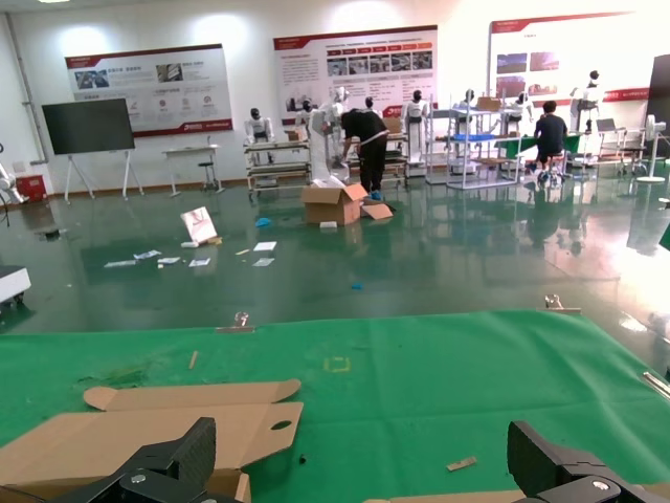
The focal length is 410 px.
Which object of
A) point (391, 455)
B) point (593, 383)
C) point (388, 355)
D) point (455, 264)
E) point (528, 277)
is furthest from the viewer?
point (455, 264)

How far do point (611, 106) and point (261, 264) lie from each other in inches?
213.96

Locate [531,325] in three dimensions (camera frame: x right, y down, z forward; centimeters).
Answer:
(33.4, 12.3, 70.2)

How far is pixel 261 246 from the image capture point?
13.639 ft

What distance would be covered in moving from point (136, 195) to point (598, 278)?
6762mm

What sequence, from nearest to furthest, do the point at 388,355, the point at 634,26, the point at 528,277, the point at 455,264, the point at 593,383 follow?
the point at 593,383 < the point at 388,355 < the point at 528,277 < the point at 455,264 < the point at 634,26

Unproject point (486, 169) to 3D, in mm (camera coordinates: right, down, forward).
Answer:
(2353, -1341, 6464)

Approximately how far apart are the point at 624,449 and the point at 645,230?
4116 mm

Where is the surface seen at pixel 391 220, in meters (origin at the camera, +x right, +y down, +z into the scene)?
(0.630, -0.393, 4.824)

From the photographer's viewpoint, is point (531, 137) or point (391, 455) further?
point (531, 137)

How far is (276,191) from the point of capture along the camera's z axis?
7050 millimetres

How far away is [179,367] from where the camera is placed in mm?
655

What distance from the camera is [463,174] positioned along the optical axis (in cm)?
646.6

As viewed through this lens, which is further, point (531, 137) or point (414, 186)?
point (414, 186)

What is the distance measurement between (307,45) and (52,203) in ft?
14.942

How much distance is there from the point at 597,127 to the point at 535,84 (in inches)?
42.69

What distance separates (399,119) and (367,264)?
3553 millimetres

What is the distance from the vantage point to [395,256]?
11.927 ft

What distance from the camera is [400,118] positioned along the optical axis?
6250 millimetres

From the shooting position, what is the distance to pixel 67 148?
524.1cm

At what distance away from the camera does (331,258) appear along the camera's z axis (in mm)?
3686

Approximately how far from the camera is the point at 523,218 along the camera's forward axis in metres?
4.456

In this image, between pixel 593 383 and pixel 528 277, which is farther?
pixel 528 277
